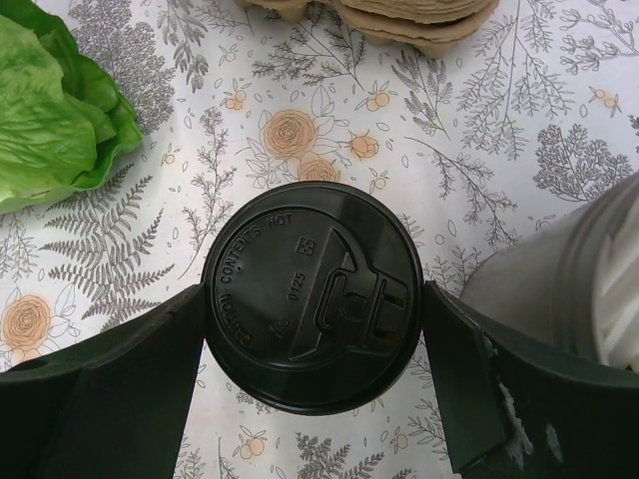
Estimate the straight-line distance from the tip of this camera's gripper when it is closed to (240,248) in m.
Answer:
0.034

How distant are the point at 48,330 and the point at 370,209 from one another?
26.5cm

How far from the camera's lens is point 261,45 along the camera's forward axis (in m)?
0.307

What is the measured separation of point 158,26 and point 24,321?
0.839ft

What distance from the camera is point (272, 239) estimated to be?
14.9 cm

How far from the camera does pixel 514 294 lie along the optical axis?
0.158 meters

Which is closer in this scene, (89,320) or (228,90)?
(89,320)

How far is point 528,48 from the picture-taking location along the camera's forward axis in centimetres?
27.7

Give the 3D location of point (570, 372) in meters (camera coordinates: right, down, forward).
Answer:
(0.045, 0.023, 0.070)

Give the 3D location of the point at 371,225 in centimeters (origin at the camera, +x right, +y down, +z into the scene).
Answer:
(1.9, -0.7, 14.7)

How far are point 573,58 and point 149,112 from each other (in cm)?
31.5

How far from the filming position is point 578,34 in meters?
0.274

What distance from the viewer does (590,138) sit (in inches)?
10.16

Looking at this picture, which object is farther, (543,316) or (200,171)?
(200,171)

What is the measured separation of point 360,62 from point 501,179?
0.437 ft

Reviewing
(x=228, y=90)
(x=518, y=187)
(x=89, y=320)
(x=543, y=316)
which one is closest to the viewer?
(x=543, y=316)

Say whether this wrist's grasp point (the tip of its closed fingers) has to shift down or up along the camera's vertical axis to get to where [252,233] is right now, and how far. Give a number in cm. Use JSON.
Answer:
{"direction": "up", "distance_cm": 2.3}

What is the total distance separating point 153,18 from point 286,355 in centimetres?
32.2

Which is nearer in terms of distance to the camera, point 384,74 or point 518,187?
point 518,187

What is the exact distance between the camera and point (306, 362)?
139 mm

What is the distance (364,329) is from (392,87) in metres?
0.208

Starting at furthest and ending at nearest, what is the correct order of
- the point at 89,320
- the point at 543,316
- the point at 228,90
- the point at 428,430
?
1. the point at 228,90
2. the point at 89,320
3. the point at 428,430
4. the point at 543,316

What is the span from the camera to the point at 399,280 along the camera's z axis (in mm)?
142

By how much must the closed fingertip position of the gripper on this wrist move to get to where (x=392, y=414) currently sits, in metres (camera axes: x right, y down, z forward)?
(0.046, 0.086, 0.091)

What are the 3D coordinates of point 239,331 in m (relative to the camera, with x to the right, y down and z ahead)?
(-0.029, 0.032, 0.143)

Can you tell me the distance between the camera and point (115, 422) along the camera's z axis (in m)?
0.081

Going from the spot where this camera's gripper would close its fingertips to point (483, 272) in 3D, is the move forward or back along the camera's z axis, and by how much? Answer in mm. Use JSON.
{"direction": "forward", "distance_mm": 74}
